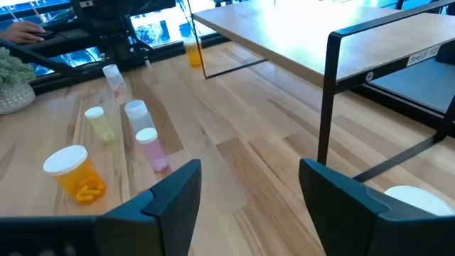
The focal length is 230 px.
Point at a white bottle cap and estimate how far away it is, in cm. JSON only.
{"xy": [65, 160], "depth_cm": 26.5}
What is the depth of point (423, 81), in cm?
40.1
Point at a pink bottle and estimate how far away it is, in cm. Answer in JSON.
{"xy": [147, 139], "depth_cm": 28.8}
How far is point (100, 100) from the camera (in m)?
0.537
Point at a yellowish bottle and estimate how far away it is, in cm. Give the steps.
Position in the image: (95, 116)
Opposite edges: (92, 108), (108, 142)
Size in pixels = sqrt((108 - 92)**2 + (142 - 108)**2) = 38 px
True size ~ 6.3 cm
Distance from the camera = focal length * true size / size in pixels = 230 * 6.3 / 38 = 38.1 cm
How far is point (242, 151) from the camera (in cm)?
33.5
